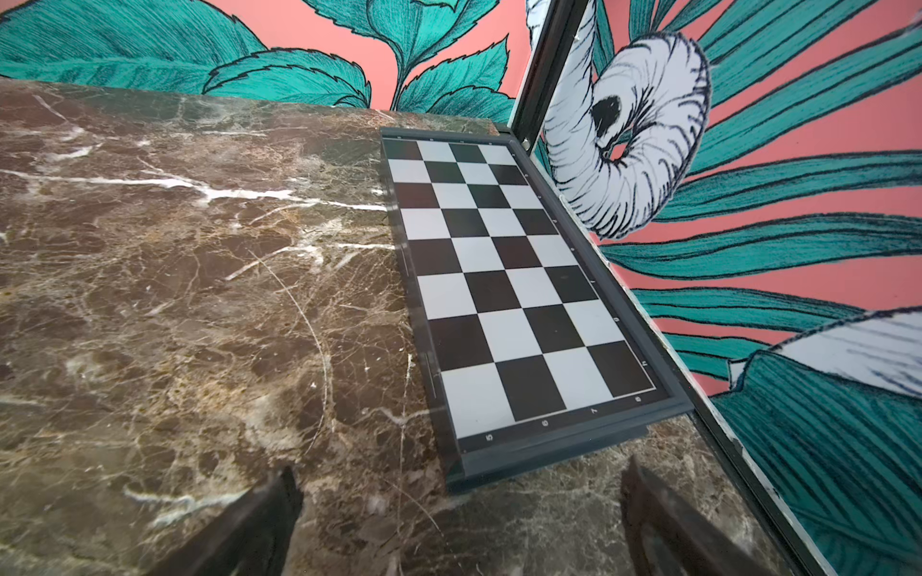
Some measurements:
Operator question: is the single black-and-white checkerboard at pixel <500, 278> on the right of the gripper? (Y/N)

Y

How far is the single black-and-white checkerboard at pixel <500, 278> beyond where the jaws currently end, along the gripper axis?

11.4 centimetres

